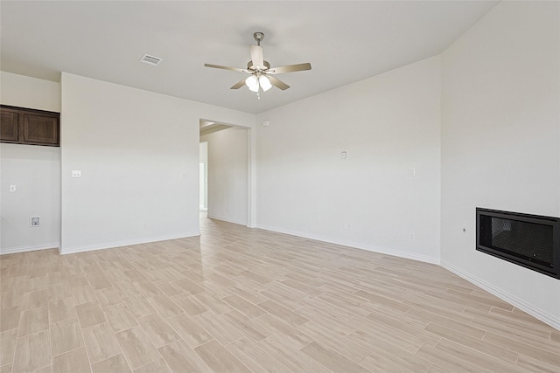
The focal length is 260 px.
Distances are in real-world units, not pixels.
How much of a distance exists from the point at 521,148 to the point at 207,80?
14.7ft

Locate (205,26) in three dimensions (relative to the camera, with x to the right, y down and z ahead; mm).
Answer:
(-879, -1881, 3070)

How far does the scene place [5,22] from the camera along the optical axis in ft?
9.81

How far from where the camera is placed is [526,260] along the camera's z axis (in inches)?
93.7

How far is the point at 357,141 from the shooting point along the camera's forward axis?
4.82 metres

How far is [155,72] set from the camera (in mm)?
4336

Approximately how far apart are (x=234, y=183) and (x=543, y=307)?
6.85 meters

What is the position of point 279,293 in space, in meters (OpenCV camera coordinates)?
(0.00, 1.17, 2.83)

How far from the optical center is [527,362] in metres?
1.73

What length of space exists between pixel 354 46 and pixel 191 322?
12.4ft

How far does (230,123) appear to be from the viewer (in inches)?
260

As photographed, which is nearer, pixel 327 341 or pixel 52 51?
pixel 327 341

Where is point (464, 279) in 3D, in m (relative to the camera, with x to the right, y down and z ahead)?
(2.25, 1.15, 3.20)

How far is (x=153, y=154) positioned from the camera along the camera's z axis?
538cm

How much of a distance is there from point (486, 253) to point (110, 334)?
375 cm

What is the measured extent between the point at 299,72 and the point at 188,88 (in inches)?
88.0

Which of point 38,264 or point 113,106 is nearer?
point 38,264

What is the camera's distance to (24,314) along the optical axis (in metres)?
2.38

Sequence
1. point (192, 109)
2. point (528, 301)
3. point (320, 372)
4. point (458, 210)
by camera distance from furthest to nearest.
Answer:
point (192, 109)
point (458, 210)
point (528, 301)
point (320, 372)

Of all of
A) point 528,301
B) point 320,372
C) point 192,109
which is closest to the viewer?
point 320,372

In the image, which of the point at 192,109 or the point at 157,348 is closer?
the point at 157,348

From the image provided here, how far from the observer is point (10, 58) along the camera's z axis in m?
3.86

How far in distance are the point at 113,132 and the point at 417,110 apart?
530 centimetres
